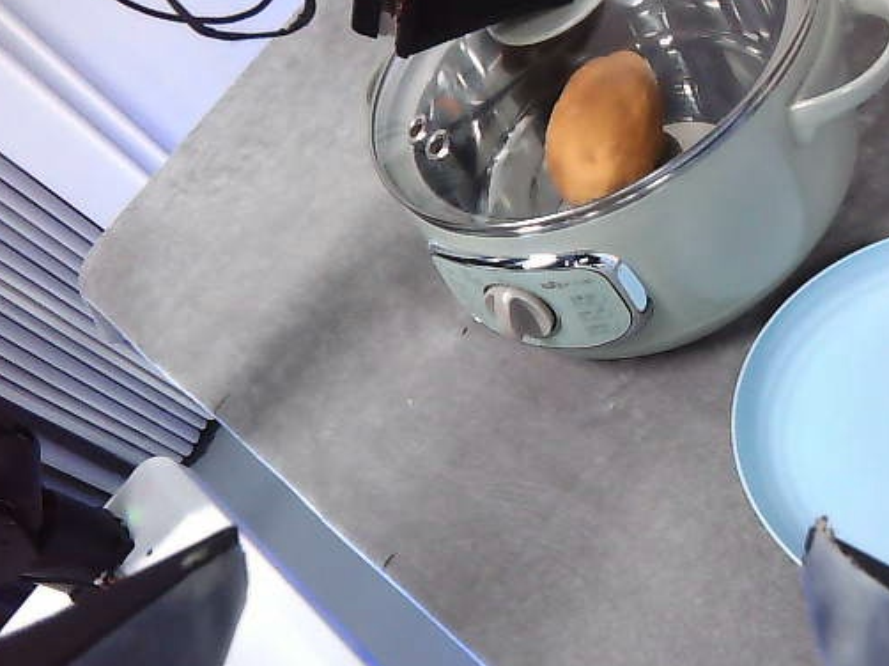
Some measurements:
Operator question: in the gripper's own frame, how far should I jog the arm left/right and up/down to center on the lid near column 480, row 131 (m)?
0.028m left, 0.045m up

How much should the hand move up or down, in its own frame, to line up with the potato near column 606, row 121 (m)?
0.054m up

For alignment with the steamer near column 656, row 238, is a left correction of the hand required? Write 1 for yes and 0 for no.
0

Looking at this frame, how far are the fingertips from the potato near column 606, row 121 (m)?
0.332m

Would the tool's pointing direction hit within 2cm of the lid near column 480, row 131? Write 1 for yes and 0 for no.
0

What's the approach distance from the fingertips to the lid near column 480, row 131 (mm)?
402mm

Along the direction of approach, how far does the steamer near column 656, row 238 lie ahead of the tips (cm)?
24.7cm

